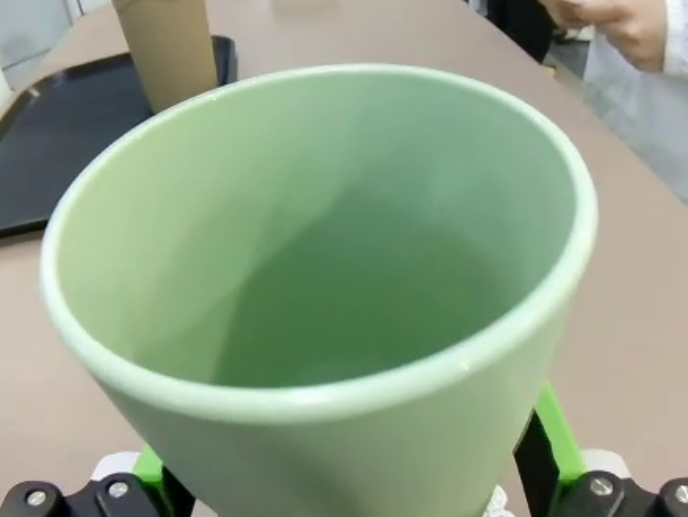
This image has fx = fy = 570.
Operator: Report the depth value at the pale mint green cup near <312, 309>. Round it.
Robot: Approximately 14 cm.
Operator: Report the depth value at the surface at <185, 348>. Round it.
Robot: Approximately 12 cm.
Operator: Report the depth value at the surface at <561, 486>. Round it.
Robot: Approximately 10 cm.
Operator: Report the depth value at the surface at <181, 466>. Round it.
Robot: Approximately 7 cm.
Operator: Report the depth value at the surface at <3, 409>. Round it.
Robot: Approximately 25 cm.
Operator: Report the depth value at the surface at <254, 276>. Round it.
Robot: Approximately 13 cm.
